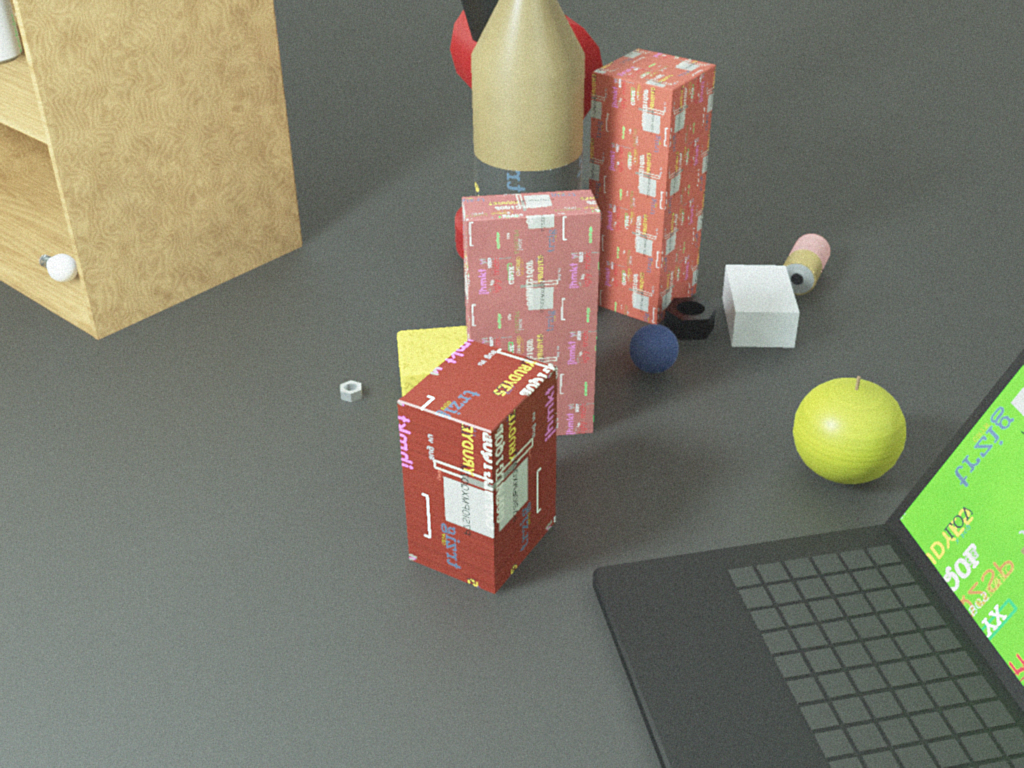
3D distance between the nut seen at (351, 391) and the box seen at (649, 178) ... 29.5cm.
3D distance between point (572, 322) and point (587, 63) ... 28.8cm.
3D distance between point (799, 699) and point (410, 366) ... 38.8cm.
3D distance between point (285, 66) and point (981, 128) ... 89.3cm.
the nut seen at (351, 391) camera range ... 93.2cm.
